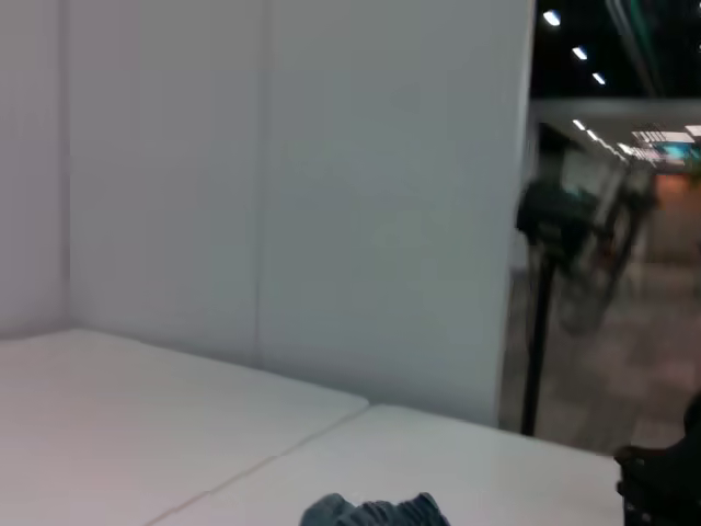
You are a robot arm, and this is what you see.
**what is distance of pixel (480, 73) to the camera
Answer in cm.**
Around 84.6 centimeters

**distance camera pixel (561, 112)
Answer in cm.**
Around 412.8 centimeters

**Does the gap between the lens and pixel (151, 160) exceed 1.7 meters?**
Nope

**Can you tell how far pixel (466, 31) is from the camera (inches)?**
Around 33.3 inches

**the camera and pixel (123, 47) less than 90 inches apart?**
Yep

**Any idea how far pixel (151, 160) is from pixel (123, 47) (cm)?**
Around 18.0 centimeters

